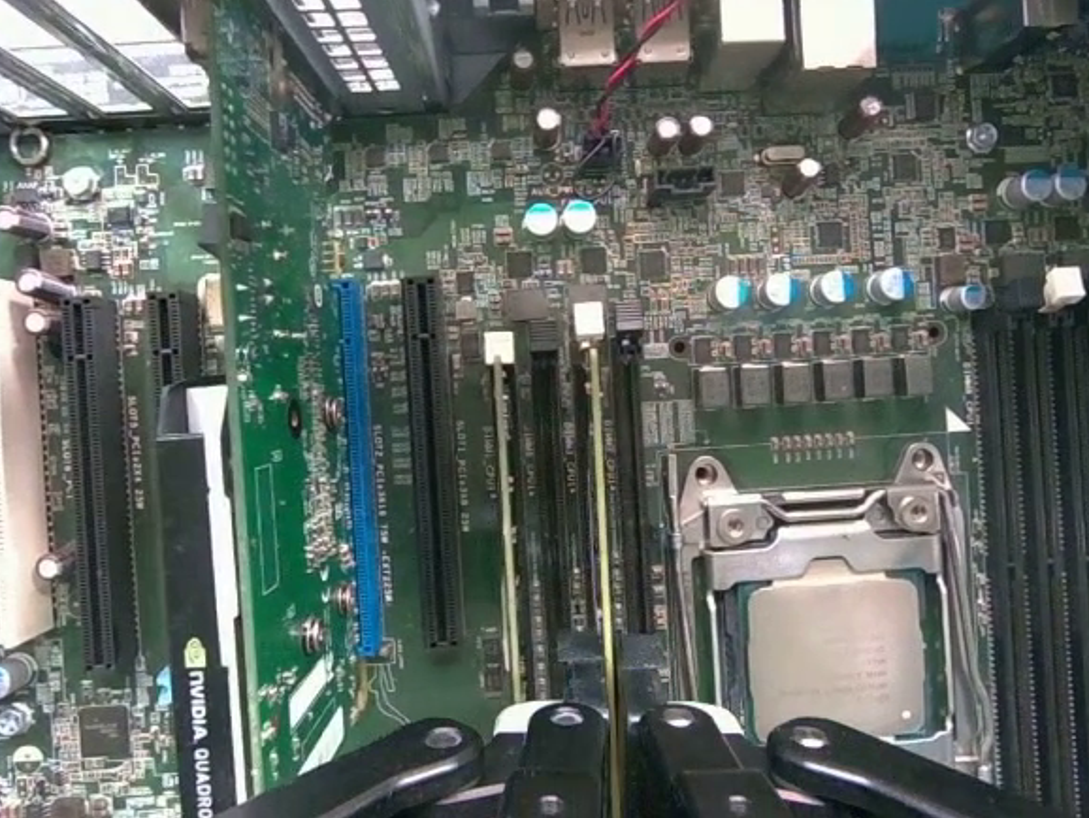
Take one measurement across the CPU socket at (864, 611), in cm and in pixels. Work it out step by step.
Real size ~ 7.4 cm
Opposite edges: (679, 622), (969, 606)
Apparent size = sqrt((969 - 679)**2 + (622 - 606)**2) = 290 px
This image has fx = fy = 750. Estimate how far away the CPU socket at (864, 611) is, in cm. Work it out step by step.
Distance from the camera = focal length * real size / apparent size = 750 * 7.4 / 290 = 19.1 cm
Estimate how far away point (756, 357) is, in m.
0.189
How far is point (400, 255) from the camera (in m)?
0.187
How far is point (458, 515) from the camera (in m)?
0.186
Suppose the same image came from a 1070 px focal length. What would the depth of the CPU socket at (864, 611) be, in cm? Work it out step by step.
Distance from the camera = focal length * real size / apparent size = 1070 * 7.4 / 290 = 27.3 cm
